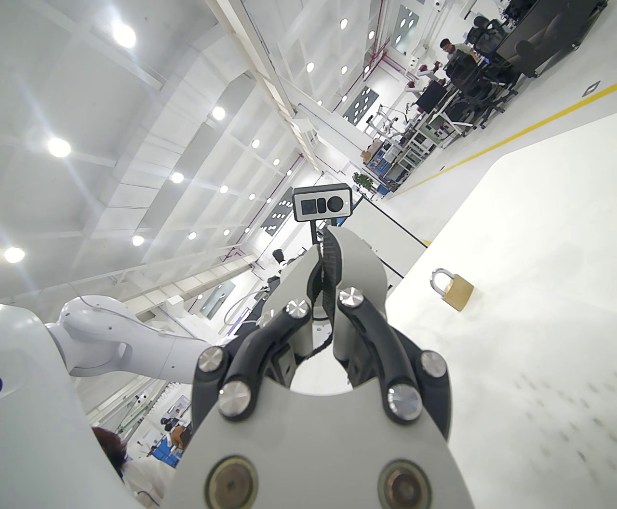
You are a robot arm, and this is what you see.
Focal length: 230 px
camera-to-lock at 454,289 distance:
0.33 meters
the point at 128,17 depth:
2.05 meters
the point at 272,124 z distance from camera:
5.21 meters
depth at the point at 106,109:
2.50 meters
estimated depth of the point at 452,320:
0.33 meters
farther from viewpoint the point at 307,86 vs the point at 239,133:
the point at 307,86
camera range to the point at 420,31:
5.51 meters
